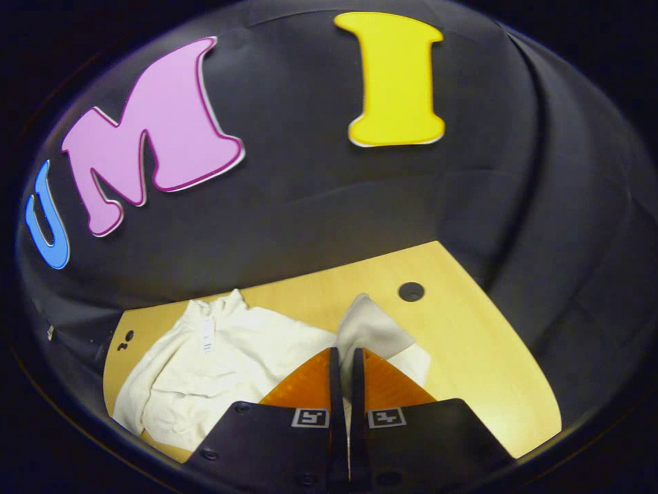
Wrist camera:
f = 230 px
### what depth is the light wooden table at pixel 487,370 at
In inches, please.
9 inches

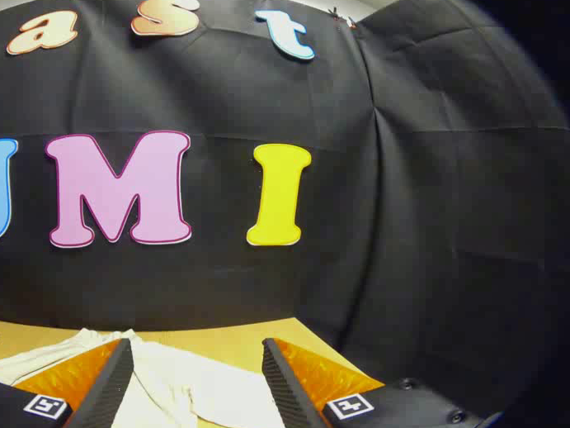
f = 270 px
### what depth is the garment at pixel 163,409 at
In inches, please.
13 inches

